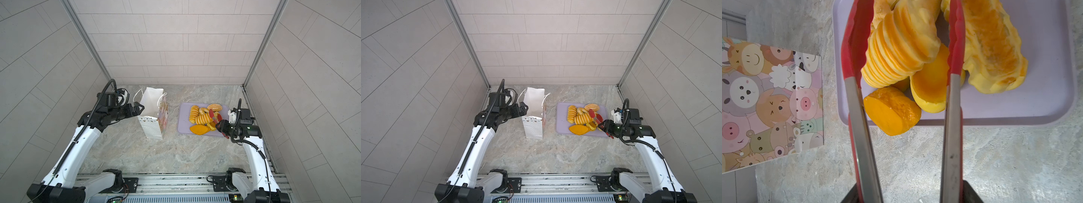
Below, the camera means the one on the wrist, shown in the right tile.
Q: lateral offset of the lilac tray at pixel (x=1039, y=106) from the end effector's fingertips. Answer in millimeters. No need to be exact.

right by 151 mm

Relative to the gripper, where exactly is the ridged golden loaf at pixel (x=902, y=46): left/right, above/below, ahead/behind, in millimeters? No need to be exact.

left by 6 mm / up by 57 mm / forward by 104 mm

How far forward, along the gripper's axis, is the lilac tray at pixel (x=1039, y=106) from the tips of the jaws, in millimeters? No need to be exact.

100 mm

